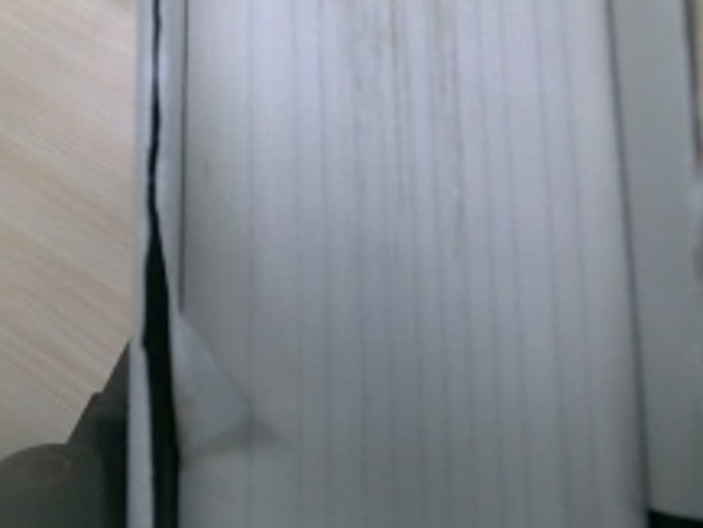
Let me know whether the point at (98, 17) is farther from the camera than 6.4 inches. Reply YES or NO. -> YES
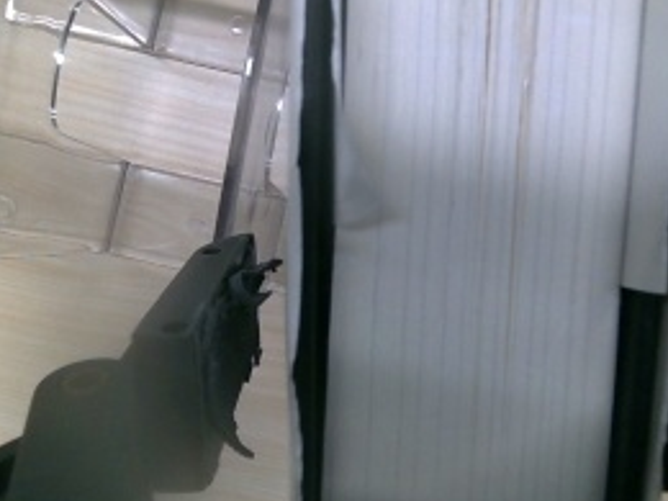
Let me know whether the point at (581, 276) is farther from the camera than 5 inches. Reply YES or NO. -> NO
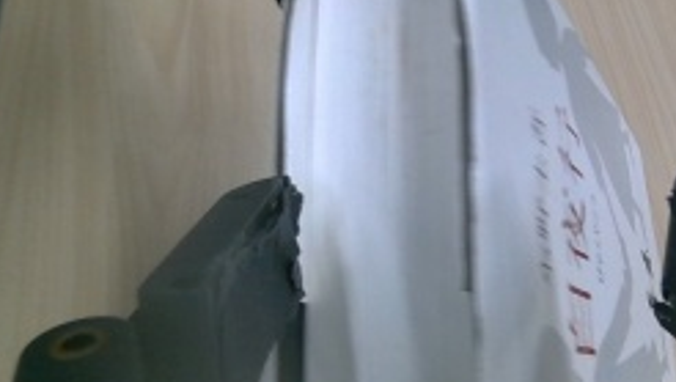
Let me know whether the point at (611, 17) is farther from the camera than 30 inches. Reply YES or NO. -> NO
